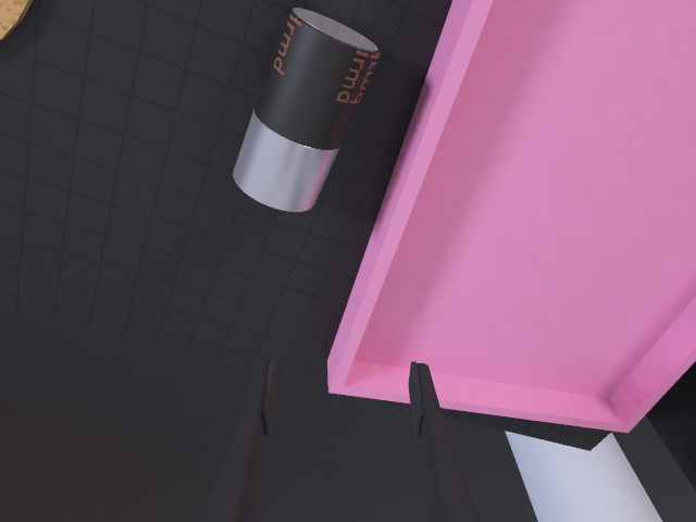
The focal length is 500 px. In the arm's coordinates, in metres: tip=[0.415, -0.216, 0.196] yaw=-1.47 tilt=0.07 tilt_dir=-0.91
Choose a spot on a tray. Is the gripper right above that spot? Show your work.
Tray: pixel (538, 219)
Where the gripper would land: (332, 202)
Error right in the image ≈ 0.093 m
Error up in the image ≈ -0.008 m
Image right, in the arm's axes = (cos(yaw), sin(yaw)) = (cos(-1.47), sin(-1.47)) = (0.101, -0.995)
Image up, in the arm's axes = (-sin(yaw), cos(yaw)) = (0.995, 0.101)
Move = error right × image right + error up × image up = 0.093 × (0.101, -0.995) + (-0.008) × (0.995, 0.101) = (0.001, -0.093) m
New position = tip + move = (0.415, -0.216) + (0.001, -0.093) = (0.416, -0.309) m
Distance to move = √(0.001² + (-0.093)²) = 0.093 m
Lined up (within 0.02 m)? 0.093 ≥ 0.02, so no
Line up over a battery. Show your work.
Battery: pixel (303, 110)
Where the gripper would land: (332, 202)
Error right in the image ≈ -0.010 m
Error up in the image ≈ 0.051 m
Image right, in the arm's axes = (cos(yaw), sin(yaw)) = (cos(-1.47), sin(-1.47)) = (0.101, -0.995)
Image up, in the arm's axes = (-sin(yaw), cos(yaw)) = (0.995, 0.101)
Move = error right × image right + error up × image up = -0.010 × (0.101, -0.995) + 0.051 × (0.995, 0.101) = (0.050, 0.015) m
New position = tip + move = (0.415, -0.216) + (0.050, 0.015) = (0.465, -0.201) m
Distance to move = √(0.050² + 0.015²) = 0.052 m
Lined up before the move (within 0.02 m)? 0.052 ≥ 0.02, so no
